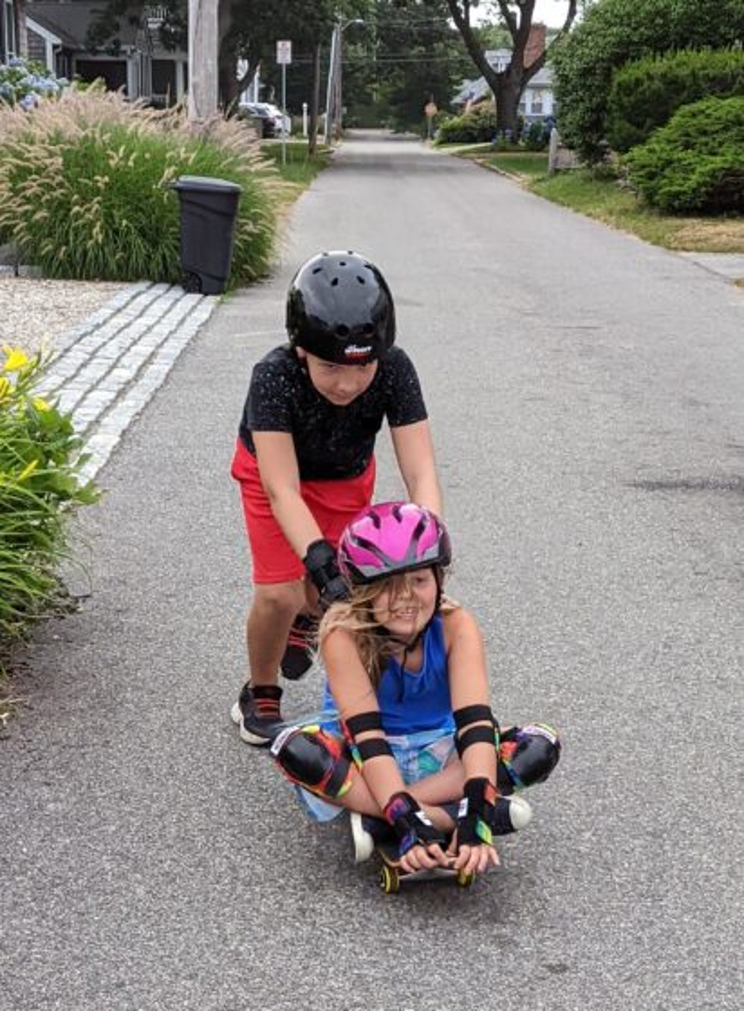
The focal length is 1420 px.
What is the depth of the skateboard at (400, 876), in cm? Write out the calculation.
Edge pixels: (379, 883), (473, 875)
Real size: about 21.1 cm
Size in pixels = sqrt((473 - 379)^2 + (883 - 875)^2) = 94 px
Distance = focal length * real size / size in pixels = 1420 * 21.1 / 94 = 318.7 cm
